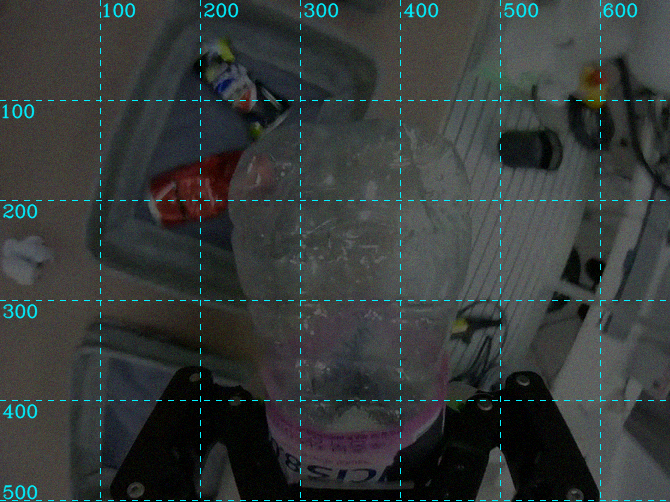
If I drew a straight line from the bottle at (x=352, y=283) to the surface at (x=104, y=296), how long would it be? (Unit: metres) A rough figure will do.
0.42

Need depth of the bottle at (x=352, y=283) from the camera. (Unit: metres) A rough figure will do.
0.08

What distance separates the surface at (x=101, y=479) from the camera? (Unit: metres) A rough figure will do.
0.42

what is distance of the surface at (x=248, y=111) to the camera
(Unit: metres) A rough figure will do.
0.34

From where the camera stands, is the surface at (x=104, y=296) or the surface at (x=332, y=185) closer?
surface at (x=332, y=185)

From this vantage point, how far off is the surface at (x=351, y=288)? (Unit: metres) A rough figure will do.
0.08

